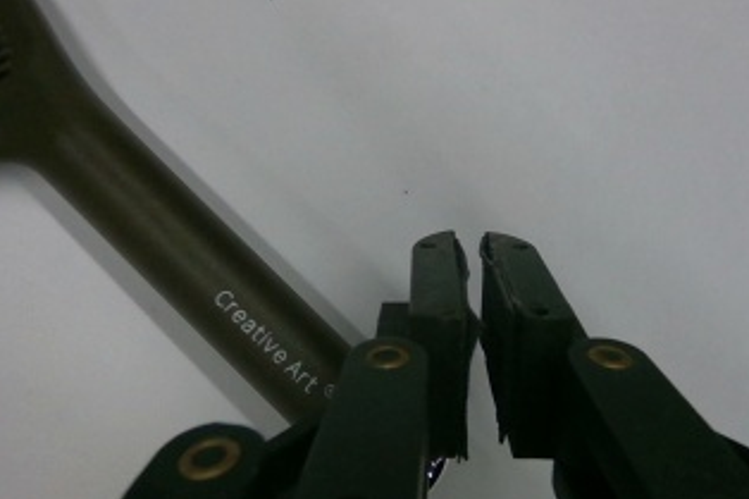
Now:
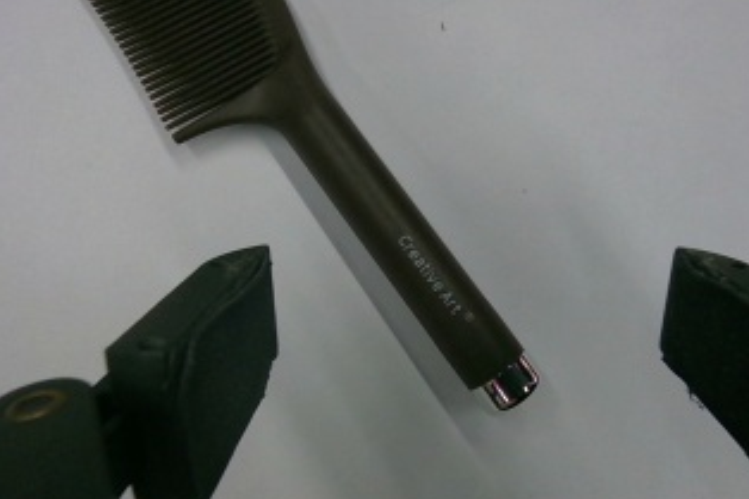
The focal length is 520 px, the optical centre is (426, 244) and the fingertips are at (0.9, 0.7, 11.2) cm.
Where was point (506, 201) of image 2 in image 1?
[382, 210]
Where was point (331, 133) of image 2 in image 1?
[99, 155]
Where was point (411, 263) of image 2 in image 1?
[237, 329]
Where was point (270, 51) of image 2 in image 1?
[1, 53]
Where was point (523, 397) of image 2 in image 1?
[438, 474]
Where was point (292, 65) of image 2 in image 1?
[35, 68]
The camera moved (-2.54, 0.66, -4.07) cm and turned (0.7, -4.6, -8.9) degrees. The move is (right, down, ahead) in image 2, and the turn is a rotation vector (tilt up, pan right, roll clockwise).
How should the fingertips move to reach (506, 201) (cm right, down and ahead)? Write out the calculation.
In image 1: (382, 210)
Lens distortion: small
With the camera's turn undone = (382, 210) rotated by (-0.7, 4.6, 8.9) degrees = (429, 213)
Shift in x = 429 - 506 = -77 px
Pixels from centre = 429 - 426 = 3 px
Depth = (focal length * move right - pixels from centre * move ahead) / shift = (520 * (-2.54) - 3 * (-4.07)) / (-77) = (-1320.8 - (-12.21)) / (-77) = -1308.59 / (-77) = 17.0 cm
Right of the camera = (x - centre x) * depth / focal length = (506 - 426) * 17.0 / 520 = 2.6 cm
Down from the camera = (y - centre y) * depth / focal length = (201 - 244) * 17.0 / 520 = -1.4 cm
From the fingertips = (right, down, depth) - fingertips = (2.6, -1.4, 17.0) - (0.9, 0.7, 11.2) = (1.7, -2.1, 5.8) cm
Between the fingers? no
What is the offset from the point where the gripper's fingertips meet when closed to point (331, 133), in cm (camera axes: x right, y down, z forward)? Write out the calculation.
In image 1: (99, 155)
Lens distortion: small
With the camera's turn undone = (99, 155) rotated by (-0.7, 4.6, 8.9) degrees = (171, 121)
Shift in x = 171 - 331 = -160 px
Pixels from centre = 171 - 426 = -255 px
Depth = (focal length * move right - pixels from centre * move ahead) / shift = (520 * (-2.54) - (-255) * (-4.07)) / (-160) = (-1320.8 - 1037.85) / (-160) = -2358.65 / (-160) = 14.7 cm
Right of the camera = (x - centre x) * depth / focal length = (331 - 426) * 14.7 / 520 = -2.7 cm
Down from the camera = (y - centre y) * depth / focal length = (133 - 244) * 14.7 / 520 = -3.1 cm
From the fingertips = (right, down, depth) - fingertips = (-2.7, -3.1, 14.7) - (0.9, 0.7, 11.2) = (-3.6, -3.8, 3.5) cm
Between the fingers? no
